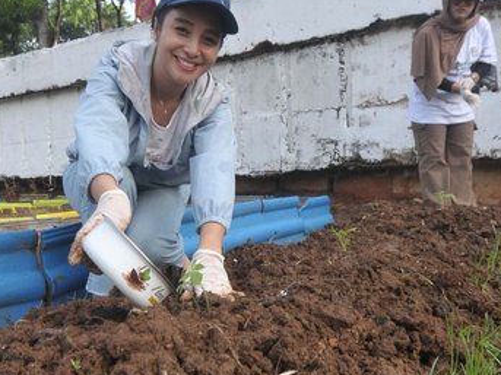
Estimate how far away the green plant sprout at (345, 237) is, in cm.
252.8
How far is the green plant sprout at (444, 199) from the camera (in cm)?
308.2
